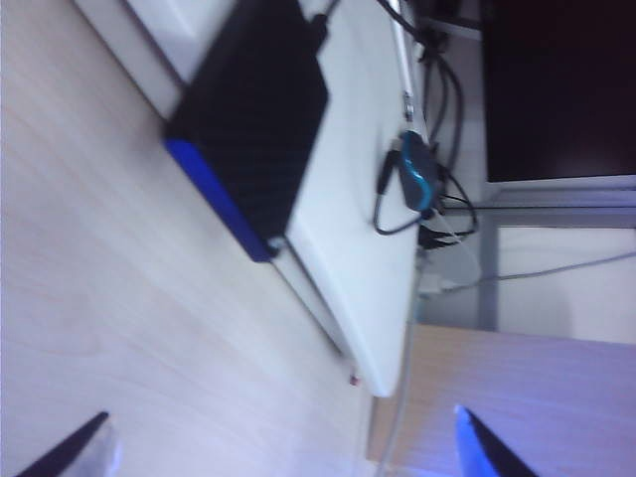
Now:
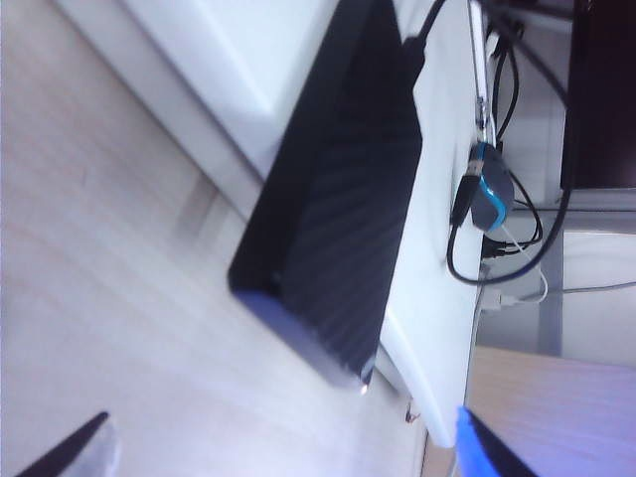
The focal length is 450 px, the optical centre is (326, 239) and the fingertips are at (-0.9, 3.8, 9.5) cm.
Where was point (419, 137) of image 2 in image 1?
[324, 91]
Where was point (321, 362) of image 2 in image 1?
[235, 221]
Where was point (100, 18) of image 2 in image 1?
out of view
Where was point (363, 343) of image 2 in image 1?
[271, 222]
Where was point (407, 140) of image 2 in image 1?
[314, 90]
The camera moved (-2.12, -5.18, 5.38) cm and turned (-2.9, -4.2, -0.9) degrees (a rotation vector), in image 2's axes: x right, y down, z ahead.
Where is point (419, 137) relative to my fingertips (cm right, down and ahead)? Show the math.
Match in image 1: (324, 91)
Lens distortion: small
Corrected for the turn = (324, 91) rotated by (2.9, 4.2, 0.9) degrees = (360, 65)
Disparity in y = 65 - 137 = -72 px
Pixels from centre = 65 - 239 = -174 px
Depth = (focal length × move down - pixels from centre × move ahead) / disparity = (450 × (-5.18) - (-174) × 5.38) / (-72) = (-2331 - (-936.12)) / (-72) = -1394.88 / (-72) = 19.4 cm
Right of the camera = (x - centre x) × depth / focal length = (419 - 326) × 19.4 / 450 = 4.0 cm
Down from the camera = (y - centre y) × depth / focal length = (137 - 239) × 19.4 / 450 = -4.4 cm
From the fingertips = (right, down, depth) - fingertips = (4.0, -4.4, 19.4) - (-0.9, 3.8, 9.5) = (4.9, -8.2, 9.9) cm
Between the fingers? no
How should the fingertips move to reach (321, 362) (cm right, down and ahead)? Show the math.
Match in image 1: (235, 221)
Lens distortion: small
Corrected for the turn = (235, 221) rotated by (2.9, 4.2, 0.9) degrees = (269, 197)
Disparity in y = 197 - 362 = -165 px
Pixels from centre = 197 - 239 = -42 px
Depth = (focal length × move down - pixels from centre × move ahead) / disparity = (450 × (-5.18) - (-42) × 5.38) / (-165) = (-2331 - (-225.96)) / (-165) = -2105.04 / (-165) = 12.8 cm
Right of the camera = (x - centre x) × depth / focal length = (321 - 326) × 12.8 / 450 = -0.1 cm
Down from the camera = (y - centre y) × depth / focal length = (362 - 239) × 12.8 / 450 = 3.5 cm
From the fingertips = (right, down, depth) - fingertips = (-0.1, 3.5, 12.8) - (-0.9, 3.8, 9.5) = (0.8, -0.3, 3.3) cm
Between the fingers? no
